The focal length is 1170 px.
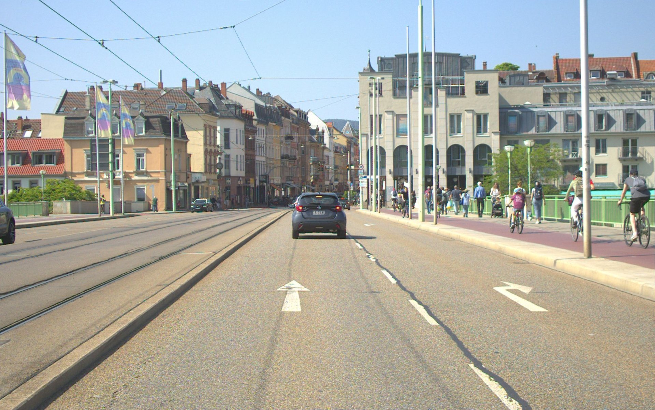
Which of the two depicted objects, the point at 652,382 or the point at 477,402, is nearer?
the point at 477,402

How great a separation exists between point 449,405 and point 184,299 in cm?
801

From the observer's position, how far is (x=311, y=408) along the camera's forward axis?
26.7ft

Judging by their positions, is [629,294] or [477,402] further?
[629,294]

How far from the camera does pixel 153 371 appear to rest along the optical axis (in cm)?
973

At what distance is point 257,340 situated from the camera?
11.8 meters

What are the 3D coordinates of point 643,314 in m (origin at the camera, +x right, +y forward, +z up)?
(3.91, 14.35, -1.39)

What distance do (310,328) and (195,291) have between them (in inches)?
186

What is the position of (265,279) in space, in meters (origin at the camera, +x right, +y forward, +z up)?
(-1.00, 19.74, -1.31)

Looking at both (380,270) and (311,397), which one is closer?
(311,397)

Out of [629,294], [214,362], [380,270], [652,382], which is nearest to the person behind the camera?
[652,382]

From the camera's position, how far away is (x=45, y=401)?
314 inches

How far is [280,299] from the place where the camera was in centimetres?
1599

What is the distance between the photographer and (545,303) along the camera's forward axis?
617 inches

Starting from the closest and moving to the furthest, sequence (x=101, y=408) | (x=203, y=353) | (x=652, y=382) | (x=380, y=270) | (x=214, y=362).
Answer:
(x=101, y=408) < (x=652, y=382) < (x=214, y=362) < (x=203, y=353) < (x=380, y=270)

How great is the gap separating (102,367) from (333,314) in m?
4.83

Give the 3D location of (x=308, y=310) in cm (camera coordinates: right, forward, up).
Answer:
(-21, 1465, -136)

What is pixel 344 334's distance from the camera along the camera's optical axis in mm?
12216

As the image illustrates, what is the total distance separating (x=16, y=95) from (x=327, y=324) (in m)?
50.4

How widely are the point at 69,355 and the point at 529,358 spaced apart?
406 centimetres

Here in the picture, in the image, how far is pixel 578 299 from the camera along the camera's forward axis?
16267 mm

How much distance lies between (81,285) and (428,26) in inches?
1535

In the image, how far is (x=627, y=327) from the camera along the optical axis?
13.0m
